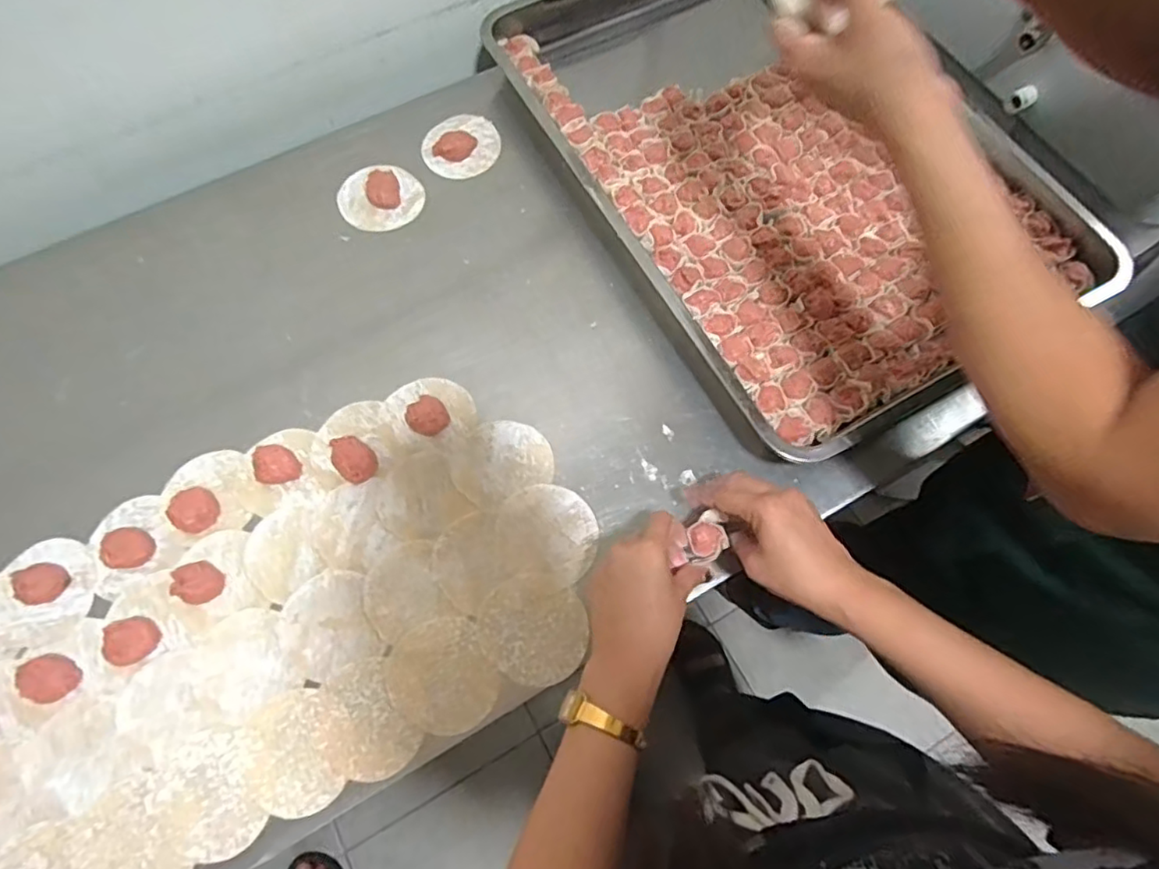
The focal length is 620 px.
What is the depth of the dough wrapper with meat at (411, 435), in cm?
54.8
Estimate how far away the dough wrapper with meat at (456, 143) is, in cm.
66.8
